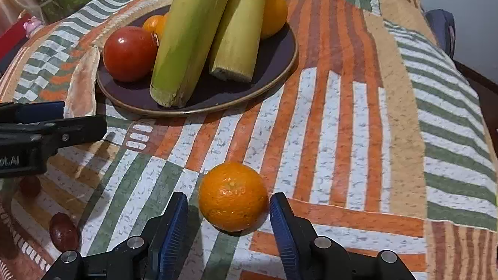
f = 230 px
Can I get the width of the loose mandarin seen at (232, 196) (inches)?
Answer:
1.6 inches
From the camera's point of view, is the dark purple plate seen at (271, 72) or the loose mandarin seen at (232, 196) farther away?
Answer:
the dark purple plate
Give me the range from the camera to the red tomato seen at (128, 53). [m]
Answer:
0.160 meters
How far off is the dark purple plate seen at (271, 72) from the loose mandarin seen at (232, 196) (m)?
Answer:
0.104 meters
